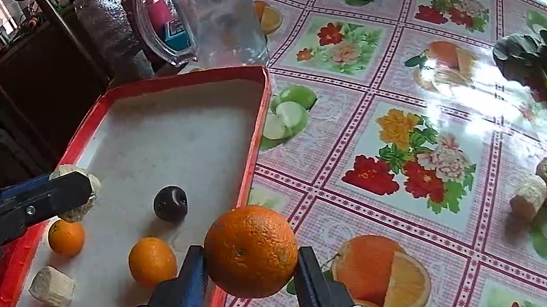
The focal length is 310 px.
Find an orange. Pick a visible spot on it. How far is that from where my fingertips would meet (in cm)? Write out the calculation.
Where the fingertips would meet: pixel (251, 260), depth ≈ 12.9 cm
Orange: pixel (251, 251), depth ≈ 10.4 cm
Ahead = object depth - fingertip depth = 10.4 - 12.9 = -2.5 cm
Right of the fingertips ≈ 0.0 cm
Down from the fingertips ≈ -1.0 cm
Distance = sqrt(ahead^2 + right^2 + down^2) = sqrt((-2.5)^2 + 0.0^2 + (-1.0)^2) = 2.7 cm
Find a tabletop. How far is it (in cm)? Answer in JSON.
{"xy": [444, 69], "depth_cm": 25.5}
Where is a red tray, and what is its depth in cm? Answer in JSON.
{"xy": [259, 130], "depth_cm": 23.4}
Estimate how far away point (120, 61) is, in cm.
67.7
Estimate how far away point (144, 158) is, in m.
0.289
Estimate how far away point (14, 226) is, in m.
0.116
